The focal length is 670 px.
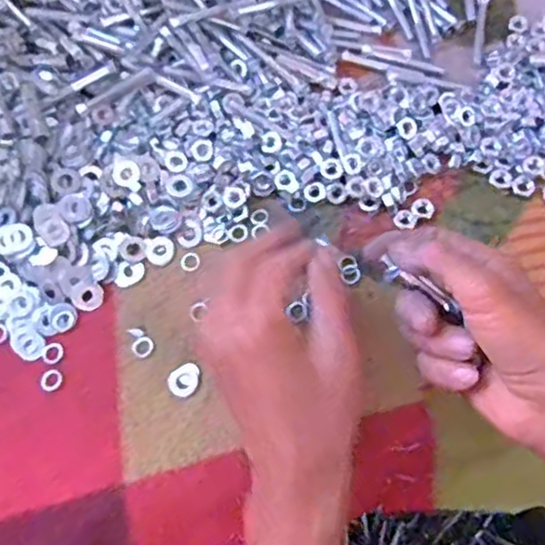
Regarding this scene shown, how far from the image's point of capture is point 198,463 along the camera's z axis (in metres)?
0.378

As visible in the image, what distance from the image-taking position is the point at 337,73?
0.433 metres

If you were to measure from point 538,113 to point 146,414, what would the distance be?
0.299m

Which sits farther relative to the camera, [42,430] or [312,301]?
[42,430]

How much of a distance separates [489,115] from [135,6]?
24.2cm

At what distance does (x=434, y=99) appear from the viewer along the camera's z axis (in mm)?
418

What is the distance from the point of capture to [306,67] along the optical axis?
1.422 ft

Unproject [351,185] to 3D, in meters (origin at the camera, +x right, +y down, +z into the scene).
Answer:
(0.049, -0.054, 0.408)

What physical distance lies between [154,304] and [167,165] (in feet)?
0.288

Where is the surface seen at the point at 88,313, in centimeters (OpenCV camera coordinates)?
(-11.0, 2.4, 41.6)

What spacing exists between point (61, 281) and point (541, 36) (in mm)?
349

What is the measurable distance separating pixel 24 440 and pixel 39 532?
4.9 cm

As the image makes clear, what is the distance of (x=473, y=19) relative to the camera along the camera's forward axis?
1.436 ft

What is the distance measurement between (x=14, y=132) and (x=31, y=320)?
11.9 centimetres

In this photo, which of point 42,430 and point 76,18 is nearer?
point 42,430

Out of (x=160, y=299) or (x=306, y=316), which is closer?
(x=306, y=316)

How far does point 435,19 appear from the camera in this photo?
44.1 cm

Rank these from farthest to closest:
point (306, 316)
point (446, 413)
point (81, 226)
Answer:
1. point (81, 226)
2. point (446, 413)
3. point (306, 316)

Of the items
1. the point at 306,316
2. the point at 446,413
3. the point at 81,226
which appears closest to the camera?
the point at 306,316

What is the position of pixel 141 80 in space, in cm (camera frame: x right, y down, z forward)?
(-8.3, -12.2, 42.3)

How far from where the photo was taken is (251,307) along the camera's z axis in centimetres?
30.6

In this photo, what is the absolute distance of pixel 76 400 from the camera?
39.9 centimetres

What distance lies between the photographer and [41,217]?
41.2cm
